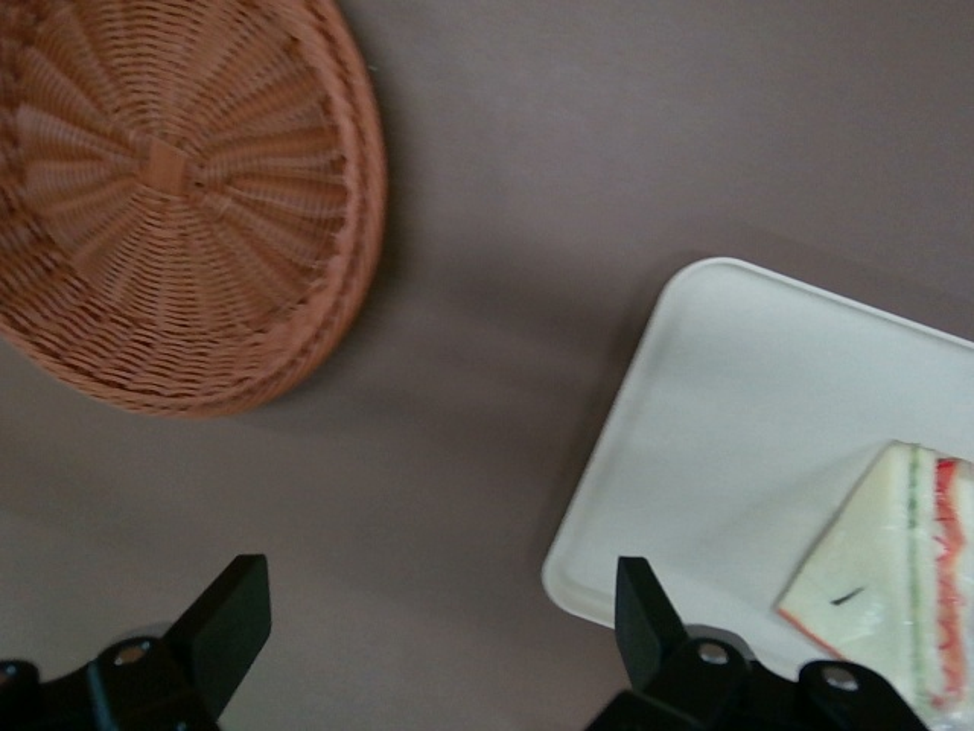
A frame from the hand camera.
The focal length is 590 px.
**to reach the round reddish-brown basket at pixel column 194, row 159 the gripper should move how much each direction in its frame
Round it.**
left by 17 cm, up by 15 cm, forward by 22 cm

